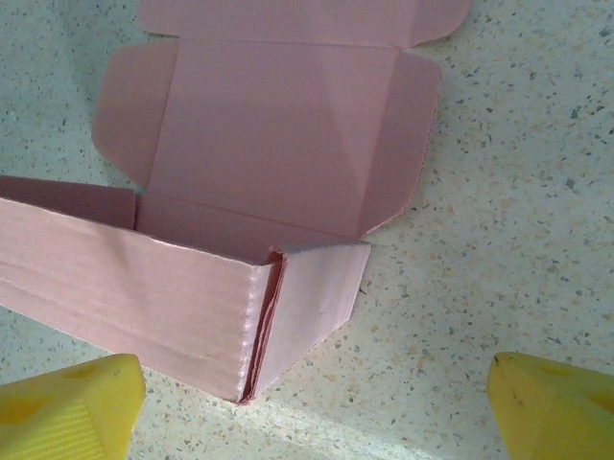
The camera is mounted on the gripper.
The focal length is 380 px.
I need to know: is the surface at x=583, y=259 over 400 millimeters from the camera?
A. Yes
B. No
B
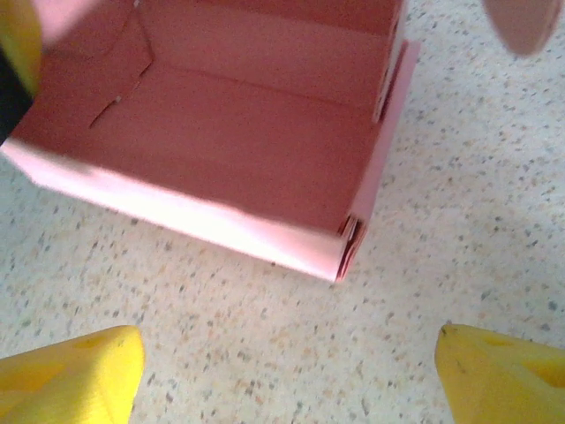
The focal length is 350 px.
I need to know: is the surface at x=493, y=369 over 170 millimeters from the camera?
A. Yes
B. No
B
